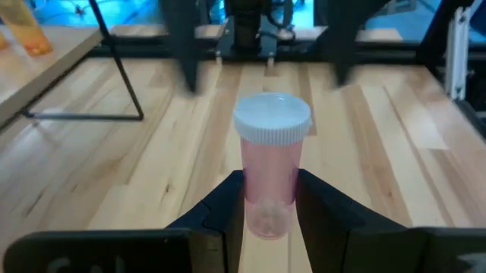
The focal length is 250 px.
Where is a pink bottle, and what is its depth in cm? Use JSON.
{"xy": [270, 114], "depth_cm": 8.8}
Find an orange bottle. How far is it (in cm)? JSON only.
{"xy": [16, 14], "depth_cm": 22.4}
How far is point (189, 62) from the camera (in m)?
0.083
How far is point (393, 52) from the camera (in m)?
0.501
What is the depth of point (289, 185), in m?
0.098
